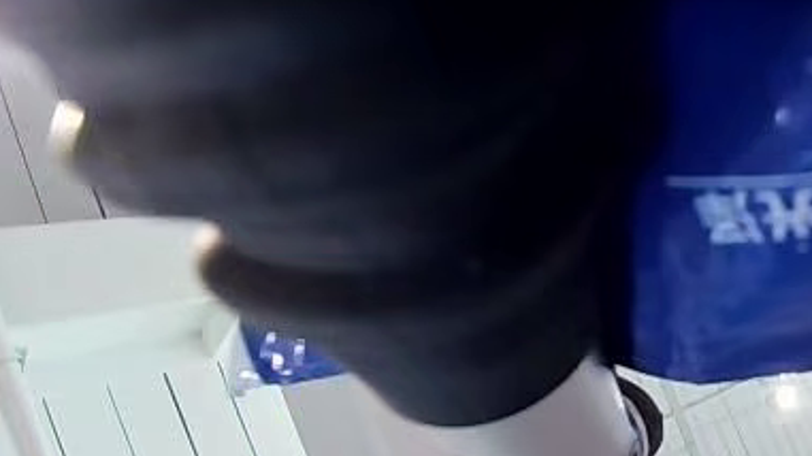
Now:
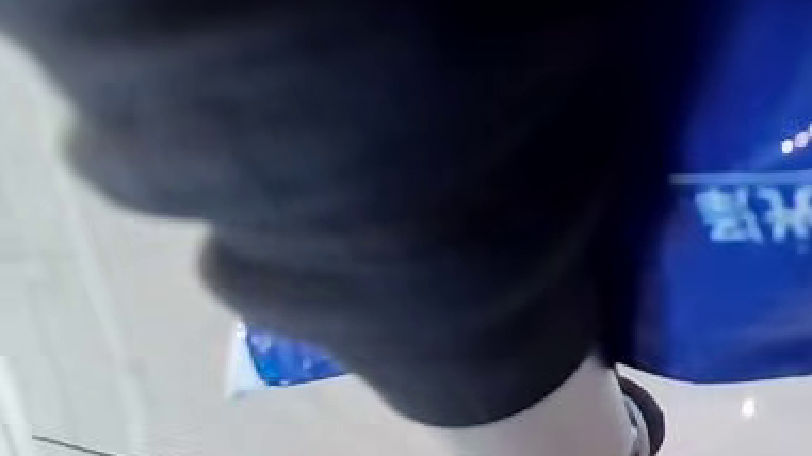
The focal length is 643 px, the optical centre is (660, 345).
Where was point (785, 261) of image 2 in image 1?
on the gripper
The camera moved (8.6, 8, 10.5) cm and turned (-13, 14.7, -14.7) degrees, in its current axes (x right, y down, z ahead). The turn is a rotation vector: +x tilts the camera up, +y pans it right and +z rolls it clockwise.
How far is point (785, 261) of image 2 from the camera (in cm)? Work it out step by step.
In image 1: it moves with the camera, so can't triangulate
Depth by eye: about 7.0 cm
